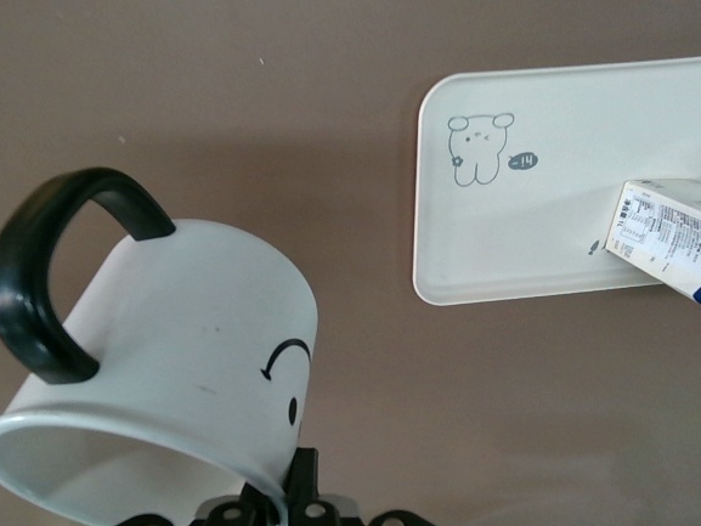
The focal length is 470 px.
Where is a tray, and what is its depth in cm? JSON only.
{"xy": [529, 152], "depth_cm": 43.0}
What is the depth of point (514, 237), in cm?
46.8
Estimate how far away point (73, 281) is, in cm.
44.8
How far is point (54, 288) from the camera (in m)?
0.447
